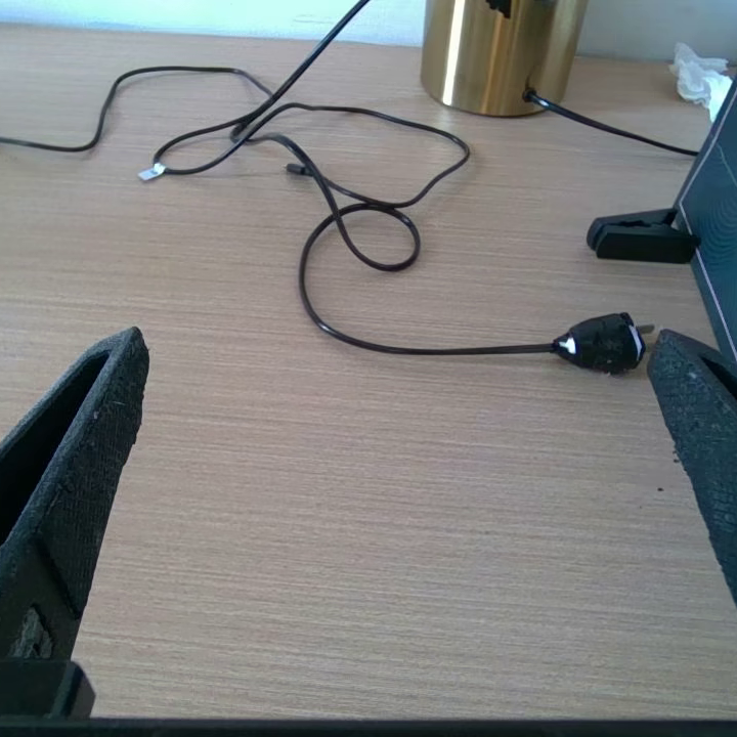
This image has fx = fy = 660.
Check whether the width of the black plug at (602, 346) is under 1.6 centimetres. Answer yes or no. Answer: No
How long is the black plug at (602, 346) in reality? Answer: Roughly 4.2 centimetres.
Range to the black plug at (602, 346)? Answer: I'd estimate 32.5 centimetres.
